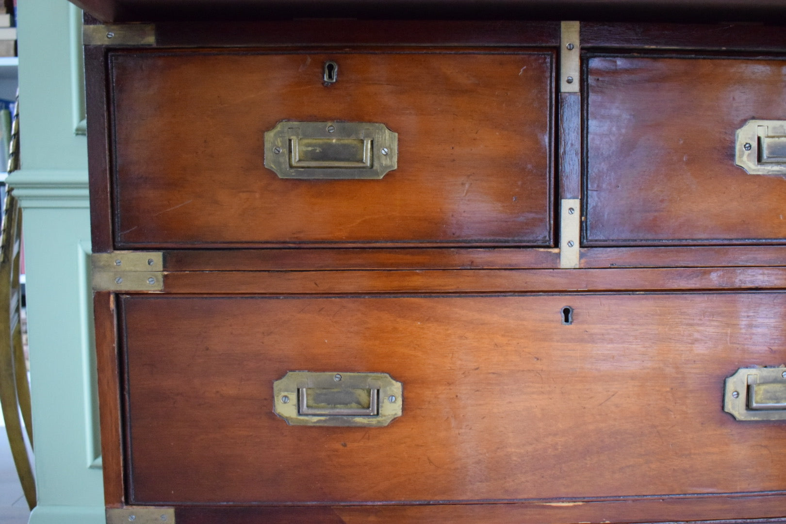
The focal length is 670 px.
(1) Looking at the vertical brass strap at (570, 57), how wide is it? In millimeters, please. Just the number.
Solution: 16
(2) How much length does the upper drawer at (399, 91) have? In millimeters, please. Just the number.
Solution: 380
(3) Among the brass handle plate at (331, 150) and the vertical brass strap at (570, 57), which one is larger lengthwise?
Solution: brass handle plate
